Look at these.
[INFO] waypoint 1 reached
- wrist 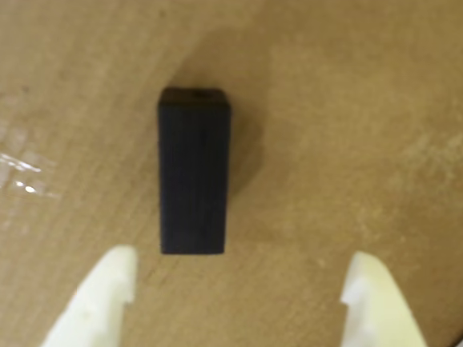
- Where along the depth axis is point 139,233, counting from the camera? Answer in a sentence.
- It's 19.7 centimeters away.
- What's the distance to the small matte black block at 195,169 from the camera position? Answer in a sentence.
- I'd say 17.0 centimeters.
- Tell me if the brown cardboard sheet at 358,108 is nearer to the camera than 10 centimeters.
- nope
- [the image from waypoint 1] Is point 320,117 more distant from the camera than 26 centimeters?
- nope
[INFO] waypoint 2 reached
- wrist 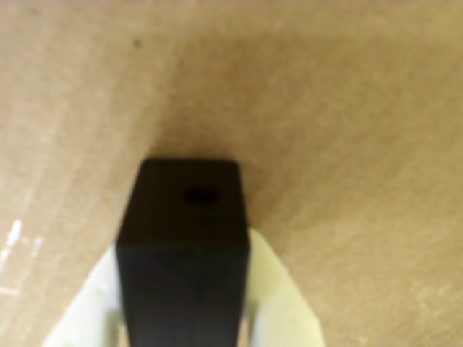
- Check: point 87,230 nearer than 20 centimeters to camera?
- yep
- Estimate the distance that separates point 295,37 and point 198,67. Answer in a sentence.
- My estimate is 1.6 centimeters.
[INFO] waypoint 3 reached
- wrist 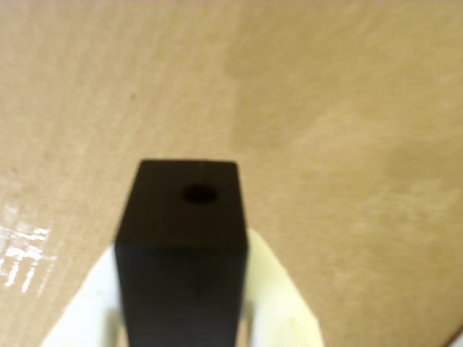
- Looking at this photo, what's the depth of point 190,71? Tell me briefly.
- Looks like 17.3 centimeters.
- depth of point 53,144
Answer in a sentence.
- Point 53,144 sits about 17.9 centimeters away.
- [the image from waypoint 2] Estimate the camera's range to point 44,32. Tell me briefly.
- About 9.2 centimeters from the camera.
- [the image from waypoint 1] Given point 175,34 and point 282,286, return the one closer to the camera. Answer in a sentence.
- I'd say point 175,34.
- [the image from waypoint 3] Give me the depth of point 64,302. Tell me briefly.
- 19.8 centimeters, roughly.
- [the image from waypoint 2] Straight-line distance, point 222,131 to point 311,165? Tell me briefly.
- Estimated: 1.7 centimeters.
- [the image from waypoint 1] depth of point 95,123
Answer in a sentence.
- It's 18.7 centimeters away.
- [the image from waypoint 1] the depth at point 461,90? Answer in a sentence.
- It's roughly 19.6 centimeters from the lens.
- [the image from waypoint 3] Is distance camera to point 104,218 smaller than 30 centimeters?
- yep
